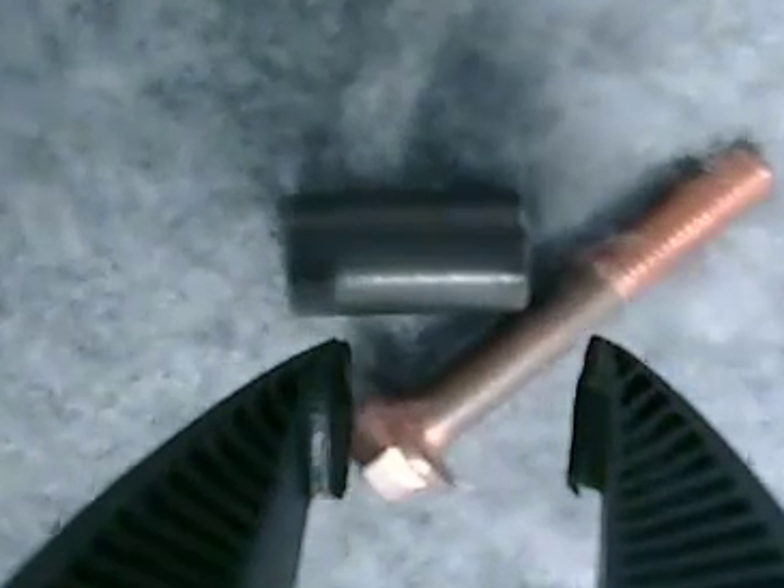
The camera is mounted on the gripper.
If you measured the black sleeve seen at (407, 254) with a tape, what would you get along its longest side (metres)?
0.034 metres
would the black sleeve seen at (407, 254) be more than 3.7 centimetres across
no
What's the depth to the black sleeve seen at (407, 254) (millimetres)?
131 millimetres
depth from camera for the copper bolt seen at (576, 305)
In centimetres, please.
13.9 centimetres
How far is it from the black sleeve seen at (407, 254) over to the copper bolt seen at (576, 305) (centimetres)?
2.7 centimetres
